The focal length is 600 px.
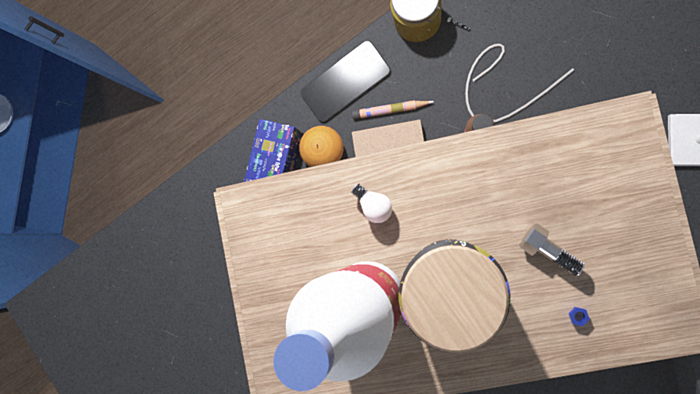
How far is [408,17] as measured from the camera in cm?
93.8

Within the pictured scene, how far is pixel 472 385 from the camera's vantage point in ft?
1.94

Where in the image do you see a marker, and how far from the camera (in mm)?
[388,109], 1022 mm

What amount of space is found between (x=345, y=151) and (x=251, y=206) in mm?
430

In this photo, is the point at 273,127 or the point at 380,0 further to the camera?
the point at 380,0

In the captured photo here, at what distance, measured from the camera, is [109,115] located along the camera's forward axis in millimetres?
2044

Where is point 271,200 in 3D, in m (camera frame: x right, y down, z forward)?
(-0.083, 0.004, 0.632)

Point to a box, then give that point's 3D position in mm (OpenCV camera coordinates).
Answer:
(273, 150), at (-126, -77, 988)

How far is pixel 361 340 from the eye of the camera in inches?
15.29

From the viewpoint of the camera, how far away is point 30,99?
181.4cm

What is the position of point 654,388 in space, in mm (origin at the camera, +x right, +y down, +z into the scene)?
(327, 205, 639)

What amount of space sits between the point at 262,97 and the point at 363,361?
165.3cm

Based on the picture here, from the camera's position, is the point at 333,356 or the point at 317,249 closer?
the point at 333,356

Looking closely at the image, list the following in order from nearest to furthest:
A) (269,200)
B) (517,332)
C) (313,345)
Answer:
(313,345), (517,332), (269,200)

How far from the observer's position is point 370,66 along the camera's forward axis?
3.404 feet

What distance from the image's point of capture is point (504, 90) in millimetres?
1010

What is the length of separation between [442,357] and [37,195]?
187.9cm

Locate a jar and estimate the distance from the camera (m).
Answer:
[454,295], 0.461 m

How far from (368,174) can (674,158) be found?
1.967ft

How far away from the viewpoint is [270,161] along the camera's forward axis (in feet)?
3.24
